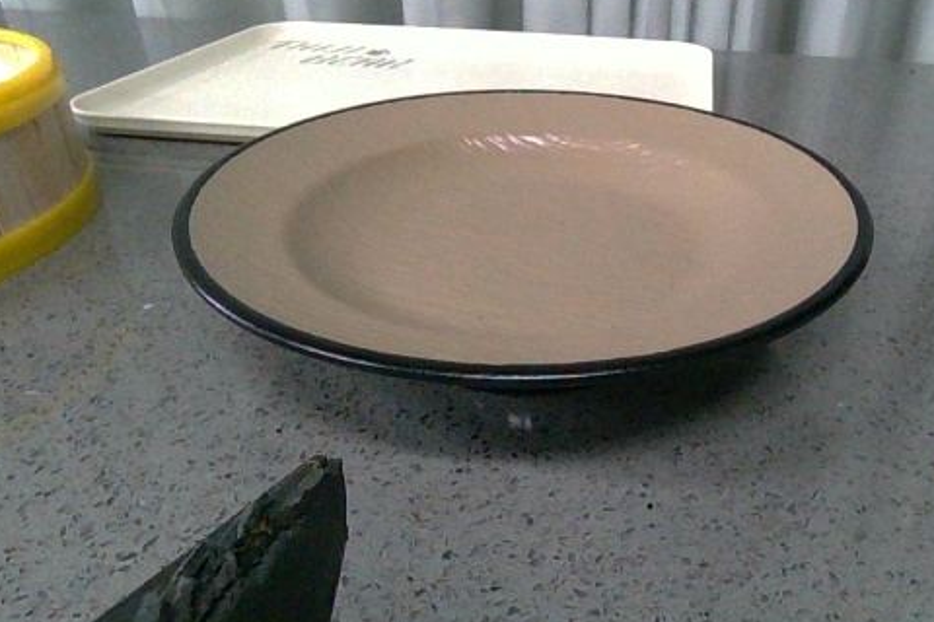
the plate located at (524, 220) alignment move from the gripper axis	Left by 31 millimetres, then down by 53 millimetres.
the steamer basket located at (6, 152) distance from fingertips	307 millimetres.
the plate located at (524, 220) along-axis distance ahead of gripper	205 millimetres.
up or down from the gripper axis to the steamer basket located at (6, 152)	Down.
